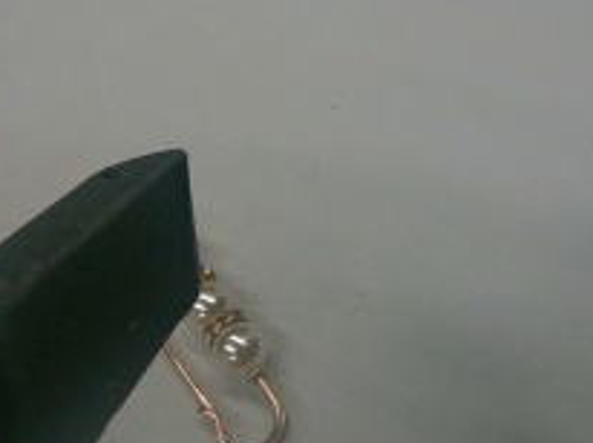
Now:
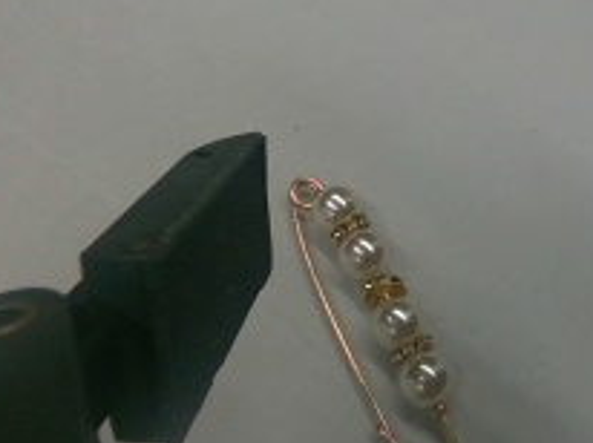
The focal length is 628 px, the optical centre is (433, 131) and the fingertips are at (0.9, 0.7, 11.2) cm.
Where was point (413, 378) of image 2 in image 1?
[223, 351]
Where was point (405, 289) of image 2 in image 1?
[218, 279]
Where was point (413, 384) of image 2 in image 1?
[225, 357]
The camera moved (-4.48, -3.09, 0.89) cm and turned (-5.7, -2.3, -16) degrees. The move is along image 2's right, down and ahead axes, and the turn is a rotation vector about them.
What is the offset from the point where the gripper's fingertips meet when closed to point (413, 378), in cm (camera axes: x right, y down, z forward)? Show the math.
Match in image 1: (223, 351)
Lens distortion: small
Without the rotation = (223, 351) rotated by (5.7, 2.3, 16) degrees = (213, 222)
Disparity in x = 213 − 413 = -200 px
Pixels from centre = 213 − 433 = -220 px
Depth = (focal length × move right − pixels from centre × move ahead) / disparity = (628 × (-4.48) − (-220) × 0.89) / (-200) = (-2813.44 − (-195.8)) / (-200) = -2617.64 / (-200) = 13.1 cm
Right of the camera = (x − centre x) × depth / focal length = (413 − 433) × 13.1 / 628 = -0.4 cm
Down from the camera = (y − centre y) × depth / focal length = (378 − 131) × 13.1 / 628 = 5.2 cm
From the fingertips = (right, down, depth) − fingertips = (-0.4, 5.2, 13.1) − (0.9, 0.7, 11.2) = (-1.3, 4.5, 1.9) cm
If I closed now, would that point be between the fingertips? no
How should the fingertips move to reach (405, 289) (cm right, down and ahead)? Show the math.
Match in image 1: (218, 279)
Lens distortion: small
Without the rotation = (218, 279) rotated by (5.7, 2.3, 16) degrees = (225, 154)
Disparity in x = 225 − 405 = -180 px
Pixels from centre = 225 − 433 = -208 px
Depth = (focal length × move right − pixels from centre × move ahead) / disparity = (628 × (-4.48) − (-208) × 0.89) / (-180) = (-2813.44 − (-185.12)) / (-180) = -2628.32 / (-180) = 14.6 cm
Right of the camera = (x − centre x) × depth / focal length = (405 − 433) × 14.6 / 628 = -0.7 cm
Down from the camera = (y − centre y) × depth / focal length = (289 − 131) × 14.6 / 628 = 3.7 cm
From the fingertips = (right, down, depth) − fingertips = (-0.7, 3.7, 14.6) − (0.9, 0.7, 11.2) = (-1.6, 3.0, 3.4) cm
If I closed now, would that point be between the fingertips? no
